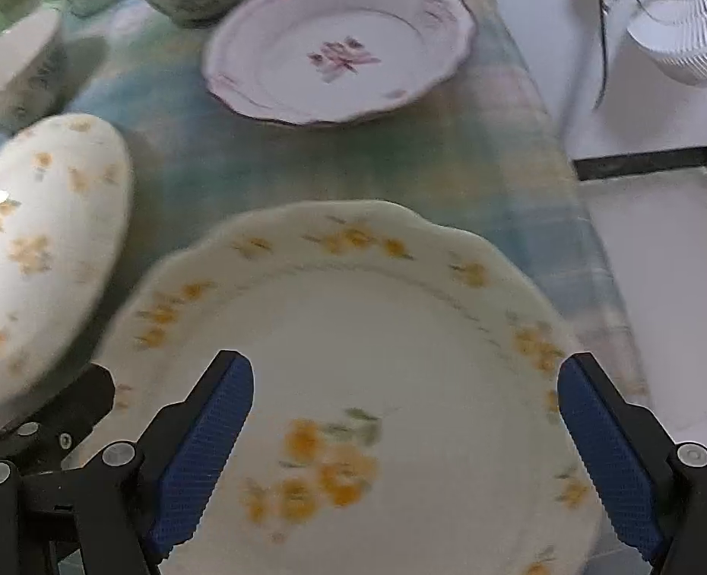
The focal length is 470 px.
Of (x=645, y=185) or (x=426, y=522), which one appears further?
(x=645, y=185)

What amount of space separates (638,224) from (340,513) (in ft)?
3.517

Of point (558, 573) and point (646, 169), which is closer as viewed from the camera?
point (558, 573)

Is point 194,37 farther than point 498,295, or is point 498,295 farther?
point 194,37

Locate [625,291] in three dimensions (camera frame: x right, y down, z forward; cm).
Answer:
(59.4, 2.2, 90.9)

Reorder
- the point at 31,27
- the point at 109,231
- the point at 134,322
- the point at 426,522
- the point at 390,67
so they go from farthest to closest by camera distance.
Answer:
1. the point at 31,27
2. the point at 390,67
3. the point at 109,231
4. the point at 134,322
5. the point at 426,522

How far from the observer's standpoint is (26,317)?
0.783 ft

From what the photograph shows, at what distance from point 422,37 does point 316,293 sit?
19.4cm

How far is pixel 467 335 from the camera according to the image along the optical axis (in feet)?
0.624

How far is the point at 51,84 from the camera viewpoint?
0.297 meters

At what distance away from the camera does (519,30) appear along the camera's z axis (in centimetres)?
62.4

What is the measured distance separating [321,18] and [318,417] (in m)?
0.277

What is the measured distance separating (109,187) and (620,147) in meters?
1.059

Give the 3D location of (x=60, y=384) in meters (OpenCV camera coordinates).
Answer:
(-0.166, 0.059, 0.224)

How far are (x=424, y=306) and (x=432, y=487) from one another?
3.00 inches

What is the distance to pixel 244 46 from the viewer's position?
286 mm

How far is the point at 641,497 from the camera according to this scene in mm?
65

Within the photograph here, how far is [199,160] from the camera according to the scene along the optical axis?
0.901 feet

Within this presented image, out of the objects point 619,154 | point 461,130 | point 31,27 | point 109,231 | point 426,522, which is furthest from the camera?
point 619,154

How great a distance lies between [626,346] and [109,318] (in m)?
0.268

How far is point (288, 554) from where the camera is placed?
17.5 cm

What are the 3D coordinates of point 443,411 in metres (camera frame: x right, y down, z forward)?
(0.036, 0.052, 0.187)

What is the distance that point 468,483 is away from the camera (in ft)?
0.560
